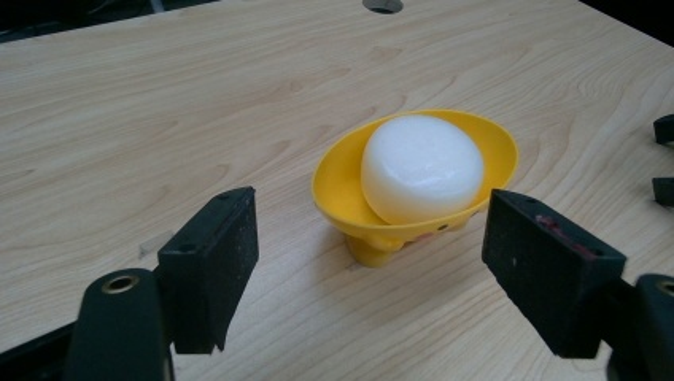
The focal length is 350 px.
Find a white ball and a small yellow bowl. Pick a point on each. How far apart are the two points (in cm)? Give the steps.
White ball: pixel (422, 170), depth ≈ 17.5 cm
Small yellow bowl: pixel (375, 237), depth ≈ 17.2 cm
Gap across the image ≈ 4.1 cm
Depth gap = 17.5 - 17.2 = 0.3 cm
Distance = √(gap across the image² + depth gap²) = √(4.1² + 0.3²) = 4.1 cm
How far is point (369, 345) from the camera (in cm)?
18.5
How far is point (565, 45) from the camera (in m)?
0.388
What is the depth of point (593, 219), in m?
0.243
